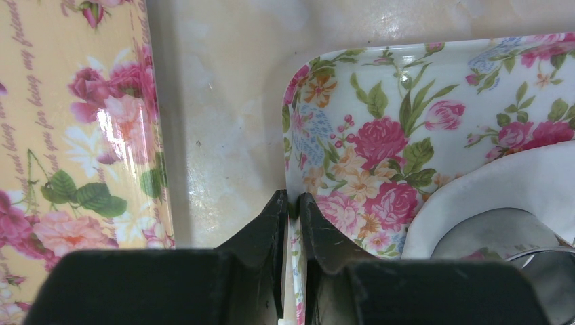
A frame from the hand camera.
If the floral tray at pixel column 404, row 114 were picked up and set down at the dumpling wrapper at pixel column 525, row 181, it would have traveled across the image to the right.
For the dumpling wrapper at pixel column 525, row 181 versus the floral tray at pixel column 404, row 114 in the camera frame, the vertical direction is down.
